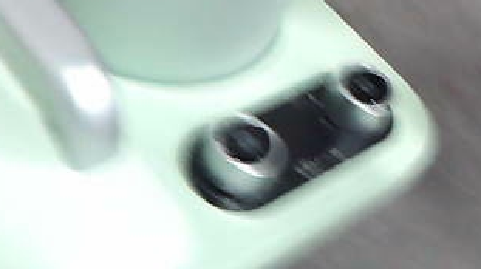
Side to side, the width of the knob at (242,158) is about 3.8cm.
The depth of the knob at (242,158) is 31.7cm.
